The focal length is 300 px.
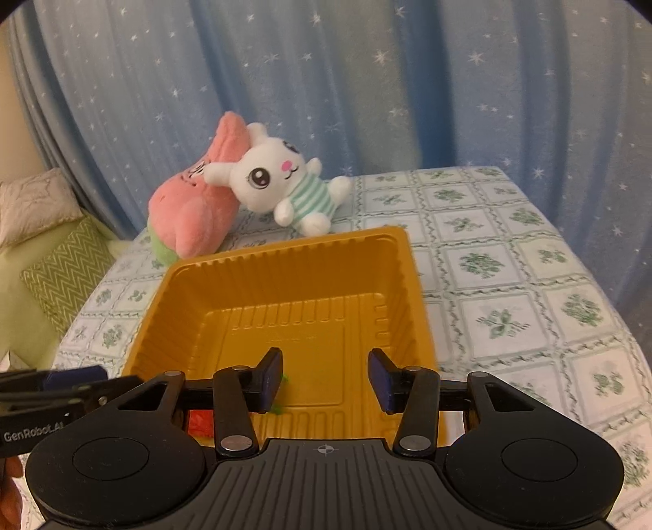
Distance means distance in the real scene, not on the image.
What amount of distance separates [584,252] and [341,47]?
28.77 inches

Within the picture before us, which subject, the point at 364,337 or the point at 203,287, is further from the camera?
the point at 203,287

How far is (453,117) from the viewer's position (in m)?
0.512

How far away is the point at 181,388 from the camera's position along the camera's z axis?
80 mm

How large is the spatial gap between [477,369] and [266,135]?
1.327ft

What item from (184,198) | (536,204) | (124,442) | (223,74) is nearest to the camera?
(124,442)

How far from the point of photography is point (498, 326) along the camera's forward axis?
262 millimetres

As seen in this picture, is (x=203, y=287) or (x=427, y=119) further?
(x=427, y=119)

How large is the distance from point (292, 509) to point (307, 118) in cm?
69.4

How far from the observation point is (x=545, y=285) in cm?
27.6

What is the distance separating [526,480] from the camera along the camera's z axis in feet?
0.128

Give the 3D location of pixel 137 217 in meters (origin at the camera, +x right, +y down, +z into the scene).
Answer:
(-0.802, -0.276, 1.107)

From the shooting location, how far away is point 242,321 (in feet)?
1.101

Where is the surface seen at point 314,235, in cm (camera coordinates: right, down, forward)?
(-1.4, -6.1, 39.8)

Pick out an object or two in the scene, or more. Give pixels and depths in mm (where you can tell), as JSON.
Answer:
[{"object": "red pack", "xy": [202, 422], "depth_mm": 203}, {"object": "green candy", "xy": [284, 382]}]

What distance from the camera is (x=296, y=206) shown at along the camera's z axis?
15.70 inches

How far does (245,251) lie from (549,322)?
32.5 cm

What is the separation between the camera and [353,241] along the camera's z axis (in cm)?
29.2
